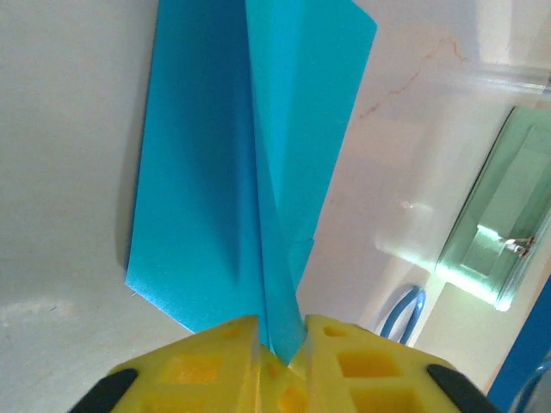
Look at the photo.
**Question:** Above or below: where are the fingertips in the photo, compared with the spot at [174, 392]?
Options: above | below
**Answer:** above

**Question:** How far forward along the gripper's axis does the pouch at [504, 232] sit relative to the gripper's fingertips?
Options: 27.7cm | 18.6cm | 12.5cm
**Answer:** 27.7cm

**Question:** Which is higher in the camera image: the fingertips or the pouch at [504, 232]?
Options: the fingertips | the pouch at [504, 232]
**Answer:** the pouch at [504, 232]

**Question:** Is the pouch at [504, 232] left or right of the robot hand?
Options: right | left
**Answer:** right

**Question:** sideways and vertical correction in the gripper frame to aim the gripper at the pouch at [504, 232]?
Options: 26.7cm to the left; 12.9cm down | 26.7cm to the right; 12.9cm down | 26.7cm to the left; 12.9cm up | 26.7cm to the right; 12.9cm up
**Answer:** 26.7cm to the right; 12.9cm down

